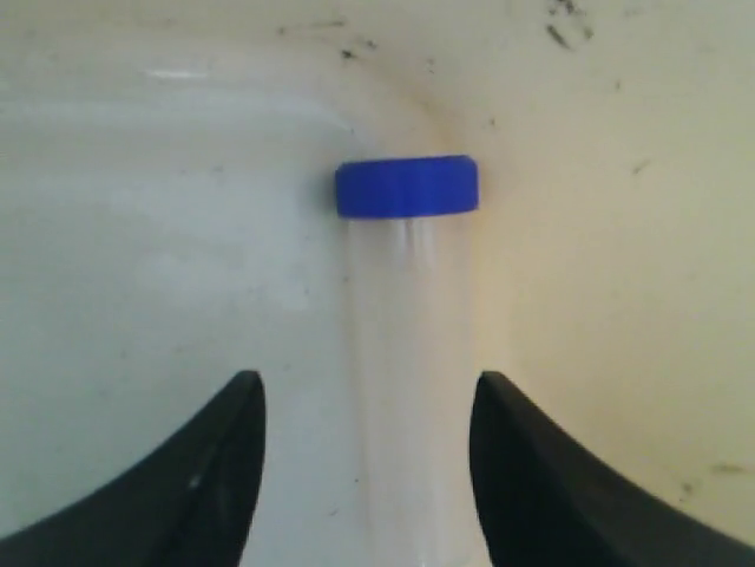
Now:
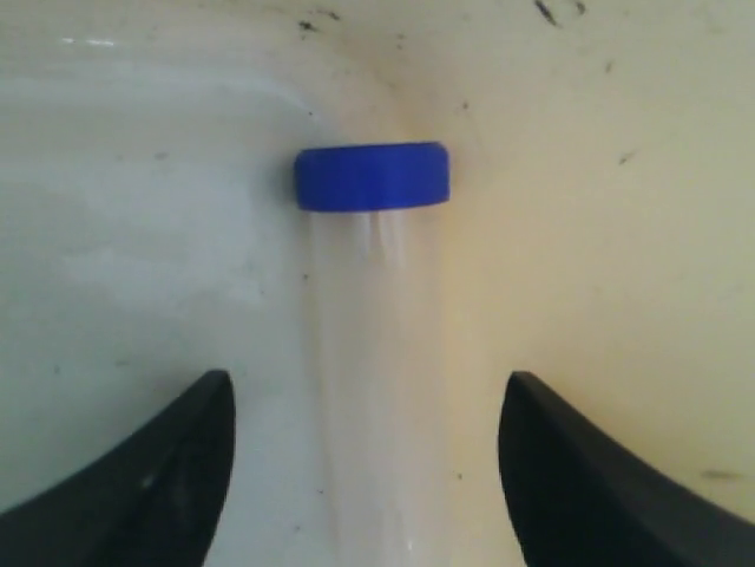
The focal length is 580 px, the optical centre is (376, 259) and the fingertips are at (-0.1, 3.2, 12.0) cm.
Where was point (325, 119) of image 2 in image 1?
[363, 137]
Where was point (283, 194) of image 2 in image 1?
[325, 204]
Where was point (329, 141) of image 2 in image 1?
[367, 155]
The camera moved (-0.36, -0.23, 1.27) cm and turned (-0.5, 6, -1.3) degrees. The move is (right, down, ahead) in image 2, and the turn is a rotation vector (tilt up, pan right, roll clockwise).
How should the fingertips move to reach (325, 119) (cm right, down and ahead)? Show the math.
In image 1: (363, 137)
Lens distortion: small, but the shift is too small to rely on once the turn is undone
Depth ≈ 13.1 cm
Right of the camera = (x - centre x) · depth / focal length = (325 - 376) · 13.1 / 580 = -1.2 cm
Down from the camera = (y - centre y) · depth / focal length = (119 - 259) · 13.1 / 580 = -3.2 cm
Offset = (right, down, depth) - fingertips = (-1.2, -3.2, 13.1) - (-0.1, 3.2, 12.0) = (-1.1, -6.4, 1.1) cm
Between the fingers? no
